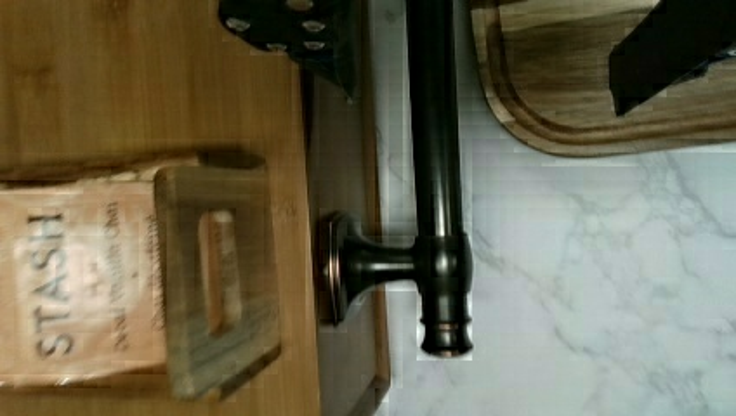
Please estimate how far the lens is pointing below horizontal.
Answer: 75 deg.
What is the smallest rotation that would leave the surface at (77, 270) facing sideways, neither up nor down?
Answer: 60 deg.
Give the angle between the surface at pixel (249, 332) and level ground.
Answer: 89 deg.
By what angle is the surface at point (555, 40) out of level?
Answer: 2 deg.
